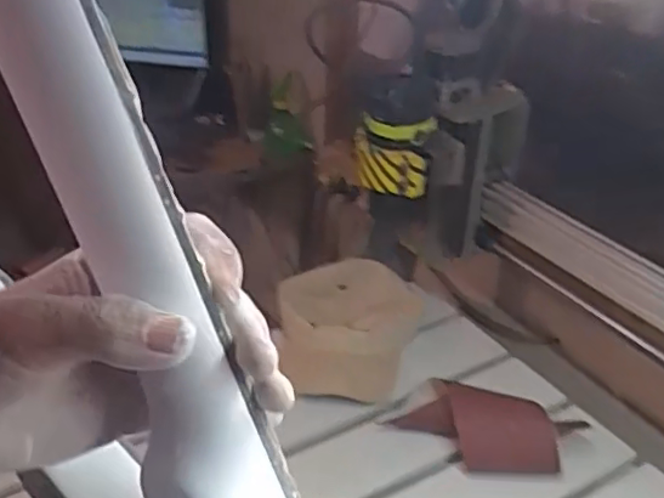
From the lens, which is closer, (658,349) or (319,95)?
(658,349)

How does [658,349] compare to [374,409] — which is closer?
[658,349]

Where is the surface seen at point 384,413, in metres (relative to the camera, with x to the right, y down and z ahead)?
(0.061, 0.197, 0.842)

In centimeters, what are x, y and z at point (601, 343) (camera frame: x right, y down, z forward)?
(39.2, 13.9, 106.0)

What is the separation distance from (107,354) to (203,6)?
1.452 meters

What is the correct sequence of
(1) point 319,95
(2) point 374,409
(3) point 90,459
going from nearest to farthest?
(3) point 90,459 → (2) point 374,409 → (1) point 319,95

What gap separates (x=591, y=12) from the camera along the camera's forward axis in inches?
51.65

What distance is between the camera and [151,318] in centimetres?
21.5

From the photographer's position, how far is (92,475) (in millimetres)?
346

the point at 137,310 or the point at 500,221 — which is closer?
the point at 137,310

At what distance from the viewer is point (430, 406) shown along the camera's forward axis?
32.54 inches

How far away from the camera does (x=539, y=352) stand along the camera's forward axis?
1142 millimetres

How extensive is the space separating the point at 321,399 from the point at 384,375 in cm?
8.6

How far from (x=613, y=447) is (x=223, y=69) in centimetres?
112.2

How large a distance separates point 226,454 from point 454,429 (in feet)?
2.026

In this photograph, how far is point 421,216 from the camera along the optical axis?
0.962 meters

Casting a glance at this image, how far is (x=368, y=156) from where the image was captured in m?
0.832

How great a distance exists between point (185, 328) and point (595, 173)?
108.0cm

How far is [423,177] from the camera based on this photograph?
83.4 cm

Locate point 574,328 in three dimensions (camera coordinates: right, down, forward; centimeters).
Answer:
(36.3, 12.1, 108.7)

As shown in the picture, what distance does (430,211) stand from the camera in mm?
948

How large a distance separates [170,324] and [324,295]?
0.788 meters

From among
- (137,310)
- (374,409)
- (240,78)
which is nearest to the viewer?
(137,310)
